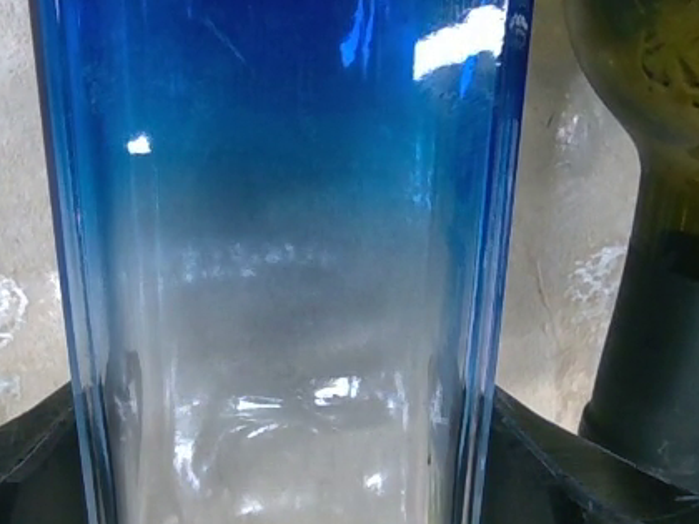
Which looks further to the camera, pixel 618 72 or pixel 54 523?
pixel 618 72

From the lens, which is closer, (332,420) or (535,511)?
(535,511)

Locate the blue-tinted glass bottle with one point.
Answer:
(280, 210)

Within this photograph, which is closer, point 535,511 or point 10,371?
point 535,511

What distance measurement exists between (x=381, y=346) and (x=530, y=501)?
33 mm

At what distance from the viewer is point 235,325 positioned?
0.113m

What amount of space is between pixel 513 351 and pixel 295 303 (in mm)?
117

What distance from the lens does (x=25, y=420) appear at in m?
0.108

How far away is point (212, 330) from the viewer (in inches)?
4.43

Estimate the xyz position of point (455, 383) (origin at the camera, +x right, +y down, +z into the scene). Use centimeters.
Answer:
(1.7, 2.0, 11.8)

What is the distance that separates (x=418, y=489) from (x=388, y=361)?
0.022 meters

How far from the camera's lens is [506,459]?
0.348ft

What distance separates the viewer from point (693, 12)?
112mm

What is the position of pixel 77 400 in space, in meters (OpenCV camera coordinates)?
(-0.044, 0.022, 0.113)

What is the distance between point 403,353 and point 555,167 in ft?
0.316

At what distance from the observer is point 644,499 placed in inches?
3.29

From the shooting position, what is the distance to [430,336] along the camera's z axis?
0.381 feet

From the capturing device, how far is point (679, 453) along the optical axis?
0.514 feet
